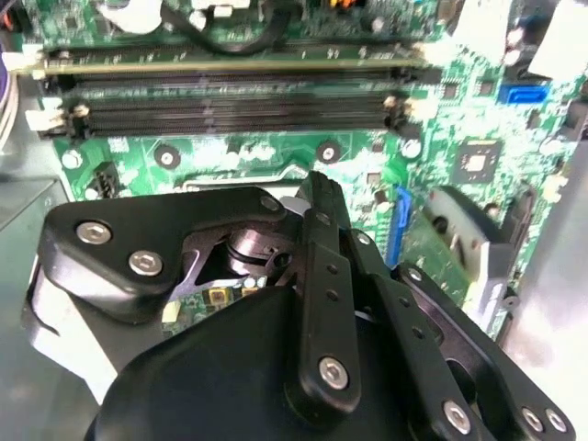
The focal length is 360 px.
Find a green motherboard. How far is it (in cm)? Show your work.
Location: (470, 117)
Endpoints: (23, 34), (565, 182)
Size in pixels = √((565 − 23)² + (182 − 34)²) = 562 px
Actual size ≈ 25.0 cm
Distance from the camera = focal length × actual size / size in pixels = 360 × 25.0 / 562 = 16.0 cm
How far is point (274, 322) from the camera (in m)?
0.08
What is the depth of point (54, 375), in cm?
17.3
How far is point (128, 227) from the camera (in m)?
0.08
